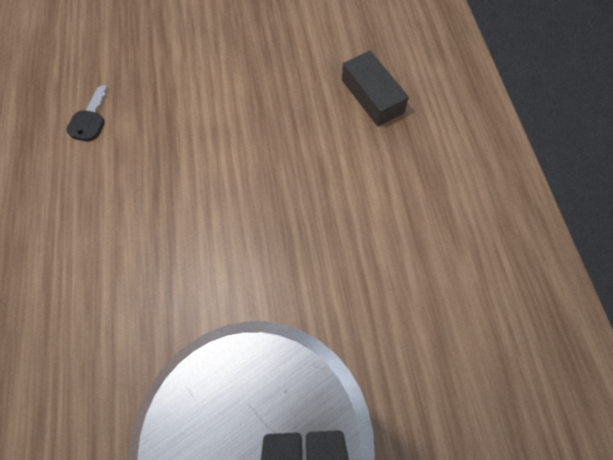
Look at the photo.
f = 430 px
How far back from the lens is the surface at x=310, y=263?
A: 132 mm
B: 259 mm
C: 507 mm
Answer: B
Which has more distance from the camera: the can seen at x=249, y=396 or the block seen at x=374, y=88?
A: the can
B: the block
Answer: B
What is the depth value of the key seen at x=88, y=118?
A: 298 mm
B: 514 mm
Answer: A
